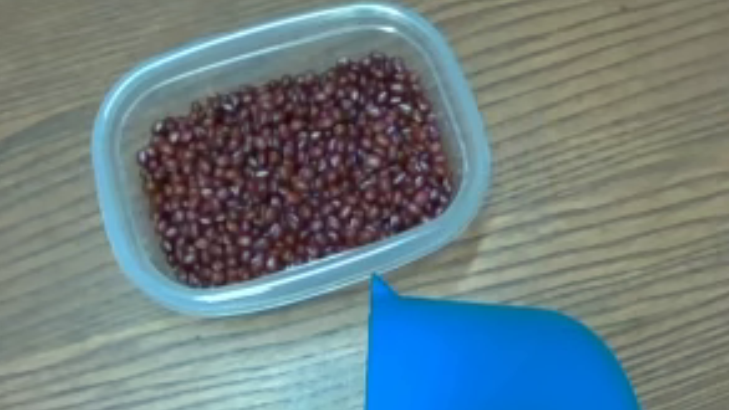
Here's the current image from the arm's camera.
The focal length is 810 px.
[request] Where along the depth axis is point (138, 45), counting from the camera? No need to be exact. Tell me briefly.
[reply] Roughly 44 cm.
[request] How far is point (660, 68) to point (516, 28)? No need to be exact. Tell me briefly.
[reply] Around 8 cm, point to point.
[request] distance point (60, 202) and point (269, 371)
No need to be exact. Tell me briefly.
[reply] 14 cm
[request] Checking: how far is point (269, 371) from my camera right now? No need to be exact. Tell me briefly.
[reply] About 38 cm.
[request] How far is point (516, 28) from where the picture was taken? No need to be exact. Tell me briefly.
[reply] Its depth is about 44 cm.
